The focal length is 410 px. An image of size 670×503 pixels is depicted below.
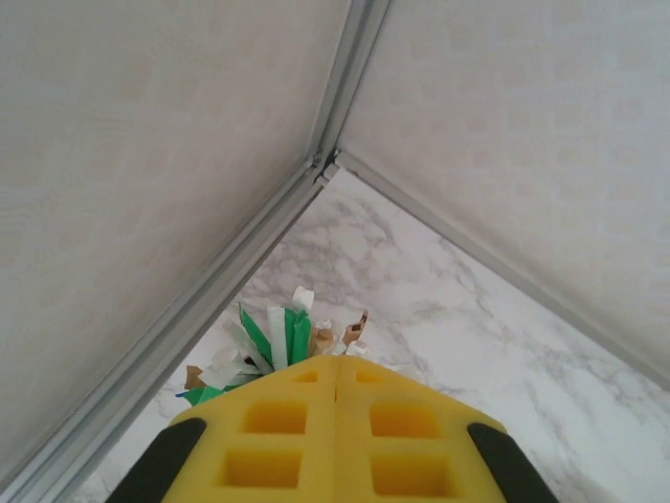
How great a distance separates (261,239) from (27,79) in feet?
1.244

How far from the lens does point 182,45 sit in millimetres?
218

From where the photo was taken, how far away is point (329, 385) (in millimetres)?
75

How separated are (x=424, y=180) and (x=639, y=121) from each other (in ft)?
0.851

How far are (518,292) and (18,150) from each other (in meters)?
0.569

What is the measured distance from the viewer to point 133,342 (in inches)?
17.19

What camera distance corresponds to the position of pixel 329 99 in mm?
512

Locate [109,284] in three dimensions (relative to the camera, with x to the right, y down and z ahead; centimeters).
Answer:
(-17.5, 2.7, 31.8)

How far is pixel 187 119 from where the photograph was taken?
270mm

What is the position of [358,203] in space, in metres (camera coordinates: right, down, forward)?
(0.034, -0.063, 0.568)

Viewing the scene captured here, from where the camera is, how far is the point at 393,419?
71mm

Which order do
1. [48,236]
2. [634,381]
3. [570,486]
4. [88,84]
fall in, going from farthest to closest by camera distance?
[634,381] > [570,486] > [48,236] > [88,84]

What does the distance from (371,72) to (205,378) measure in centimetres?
39.7

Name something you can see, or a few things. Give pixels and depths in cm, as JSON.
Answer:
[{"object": "straws", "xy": [274, 342], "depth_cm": 27.2}]

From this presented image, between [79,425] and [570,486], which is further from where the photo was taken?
[570,486]

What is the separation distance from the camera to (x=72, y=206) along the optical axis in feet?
0.727

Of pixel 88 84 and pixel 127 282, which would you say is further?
pixel 127 282

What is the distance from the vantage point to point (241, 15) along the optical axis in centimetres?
24.9
